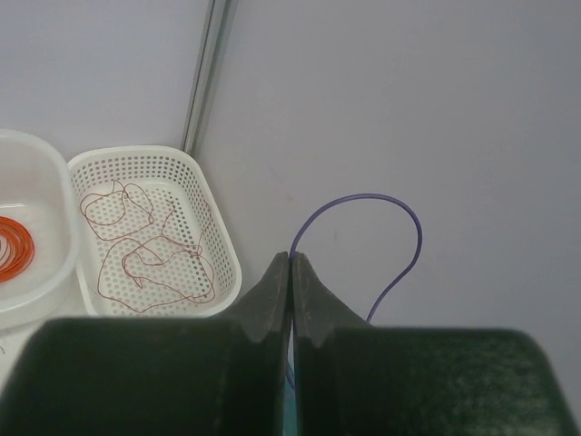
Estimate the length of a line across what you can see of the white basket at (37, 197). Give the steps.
True span ≈ 27.0 cm
Edge pixels: (39, 139), (39, 318)
Span in pixels = 318 − 139 = 179 px
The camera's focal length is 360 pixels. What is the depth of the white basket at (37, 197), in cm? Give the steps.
Depth = focal length × true span / span in pixels = 360 × 27.0 / 179 = 54.3 cm
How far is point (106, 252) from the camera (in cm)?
62.1
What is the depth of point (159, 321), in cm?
3.4
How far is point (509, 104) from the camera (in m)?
0.236
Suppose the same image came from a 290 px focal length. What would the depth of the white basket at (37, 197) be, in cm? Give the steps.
Depth = focal length × true span / span in pixels = 290 × 27.0 / 179 = 43.7 cm
